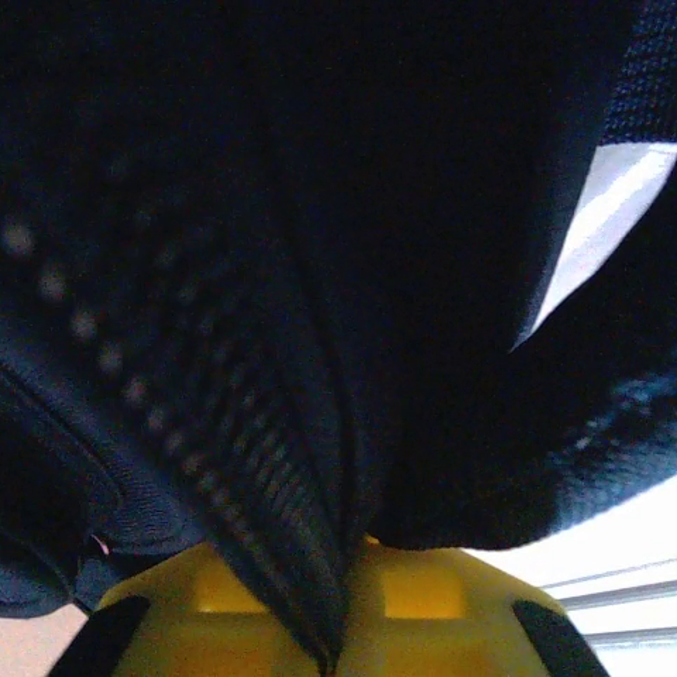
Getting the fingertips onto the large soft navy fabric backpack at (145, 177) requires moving 14 millimeters left, 65 millimeters up and 27 millimeters back.
